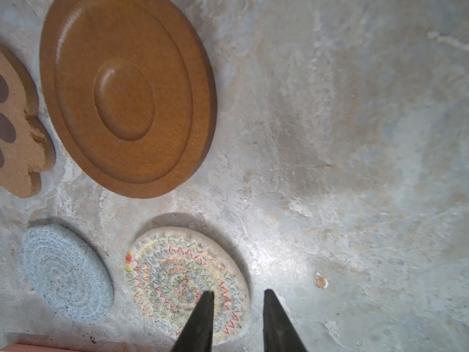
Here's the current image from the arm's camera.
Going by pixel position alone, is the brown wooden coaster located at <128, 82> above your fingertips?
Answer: yes
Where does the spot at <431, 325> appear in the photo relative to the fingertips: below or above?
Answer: below
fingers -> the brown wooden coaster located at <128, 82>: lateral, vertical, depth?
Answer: left: 0.059 meters / up: 0.088 meters / forward: 0.066 meters
